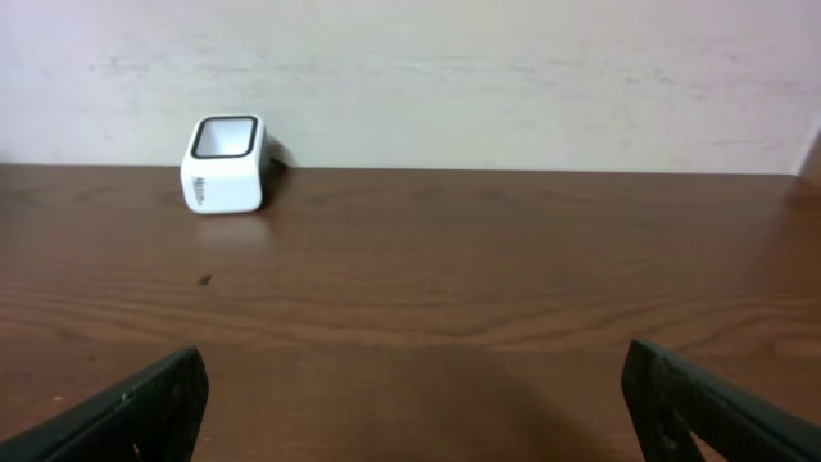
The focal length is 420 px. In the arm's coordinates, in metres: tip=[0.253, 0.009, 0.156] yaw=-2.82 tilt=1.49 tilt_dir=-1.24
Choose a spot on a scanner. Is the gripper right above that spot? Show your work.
Scanner: at (226, 163)
Going straight down, the gripper lands: below the picture
Gap right in the picture ≈ -0.209 m
Gap up in the picture ≈ 0.378 m
Picture right, in the arm's axes = (cos(yaw), sin(yaw)) = (cos(-2.82), sin(-2.82)) = (-0.949, -0.316)
Picture up, in the arm's axes = (-sin(yaw), cos(yaw)) = (0.316, -0.949)
Move = gap right × picture right + gap up × picture up = -0.209 × (-0.949, -0.316) + 0.378 × (0.316, -0.949) = (0.318, -0.293) m
New position = tip + move = (0.253, 0.009) + (0.318, -0.293) = (0.571, -0.284) m
Length of the move = √(0.318² + (-0.293)²) = 0.432 m
Lined up (within 0.02 m)? 0.432 ≥ 0.02, so no
